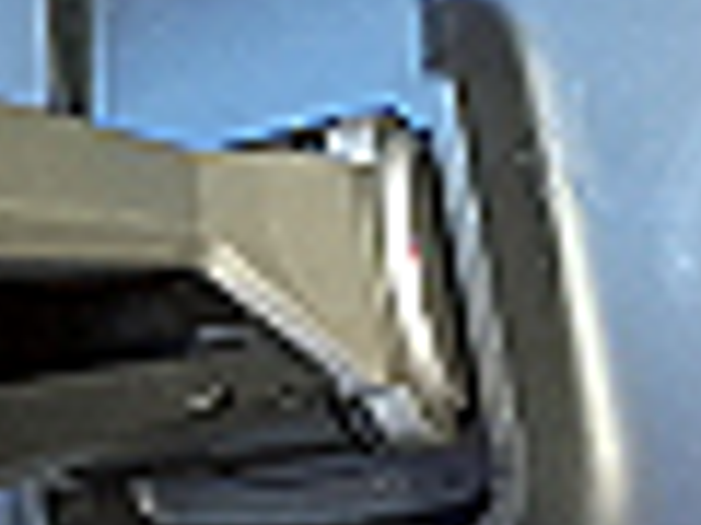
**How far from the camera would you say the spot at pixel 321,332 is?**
About 30.2 centimetres from the camera.

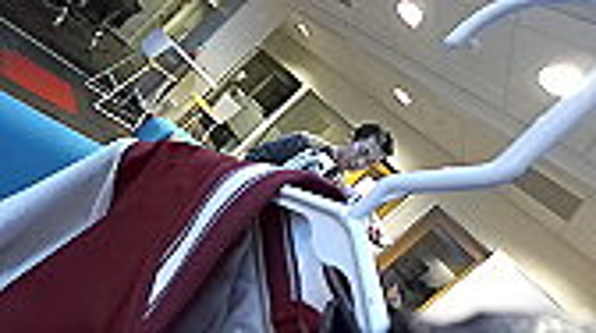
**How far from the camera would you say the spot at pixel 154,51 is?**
About 311.8 centimetres from the camera.

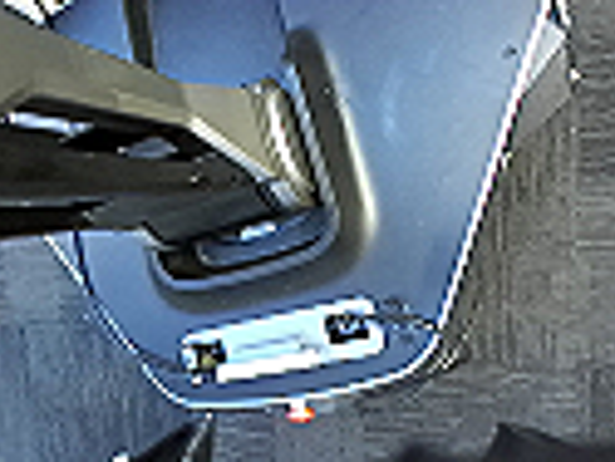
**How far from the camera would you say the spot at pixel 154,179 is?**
About 25.2 centimetres from the camera.

